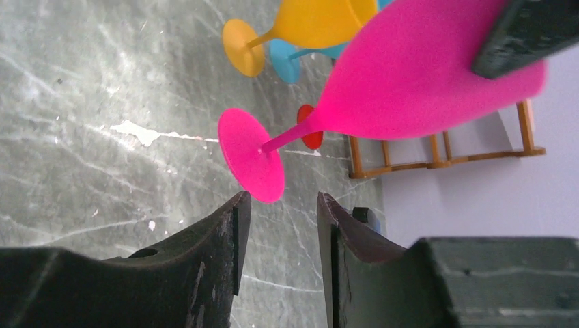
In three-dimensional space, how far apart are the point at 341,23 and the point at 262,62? 15.9cm.
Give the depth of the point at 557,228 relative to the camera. 53.9cm.
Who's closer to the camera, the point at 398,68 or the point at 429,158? The point at 398,68.
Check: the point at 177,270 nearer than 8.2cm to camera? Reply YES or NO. YES.
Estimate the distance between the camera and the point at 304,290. 42.2cm.
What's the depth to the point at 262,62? 41.2cm.
